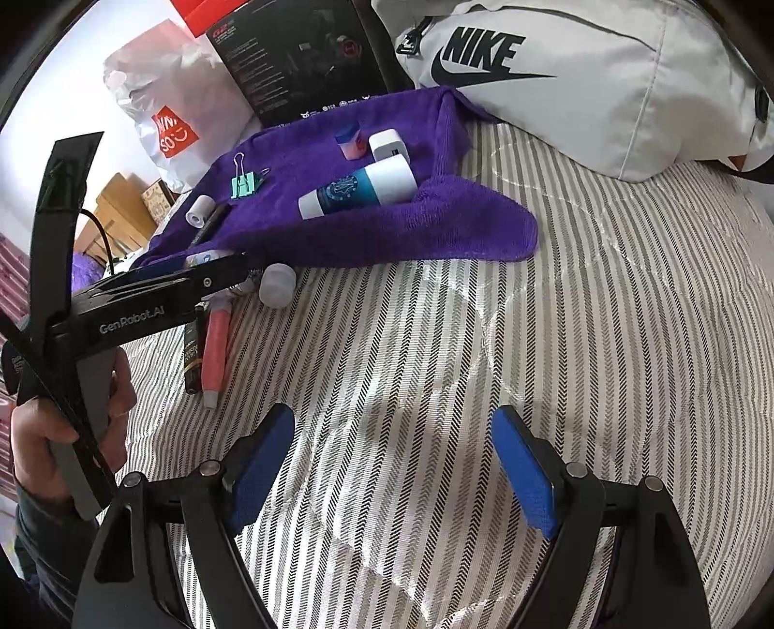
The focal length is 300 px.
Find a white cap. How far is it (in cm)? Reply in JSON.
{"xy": [278, 282], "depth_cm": 17.3}
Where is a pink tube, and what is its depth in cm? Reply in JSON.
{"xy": [213, 361], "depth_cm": 17.6}
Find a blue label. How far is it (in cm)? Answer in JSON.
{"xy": [353, 190], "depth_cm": 16.7}
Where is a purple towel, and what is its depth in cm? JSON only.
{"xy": [453, 217], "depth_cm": 13.9}
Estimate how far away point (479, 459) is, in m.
0.115
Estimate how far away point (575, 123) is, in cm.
14.5
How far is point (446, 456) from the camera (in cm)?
12.0
